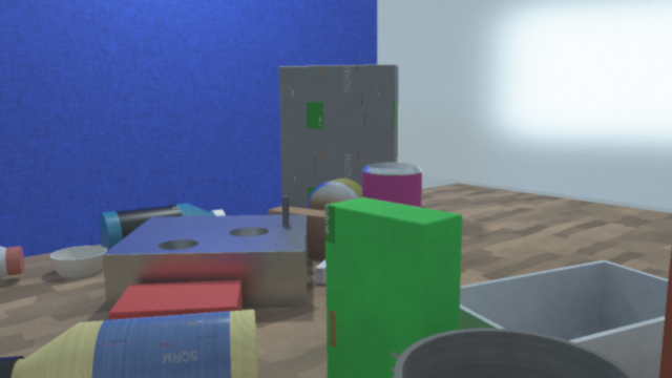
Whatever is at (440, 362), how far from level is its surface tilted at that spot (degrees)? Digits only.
89

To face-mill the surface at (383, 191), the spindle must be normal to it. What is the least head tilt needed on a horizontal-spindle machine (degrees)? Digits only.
0

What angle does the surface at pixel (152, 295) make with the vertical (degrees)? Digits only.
90

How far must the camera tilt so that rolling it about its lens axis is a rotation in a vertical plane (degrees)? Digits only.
10

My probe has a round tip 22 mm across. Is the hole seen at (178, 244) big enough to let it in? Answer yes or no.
yes

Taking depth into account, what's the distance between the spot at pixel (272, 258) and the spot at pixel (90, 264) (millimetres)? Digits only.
234

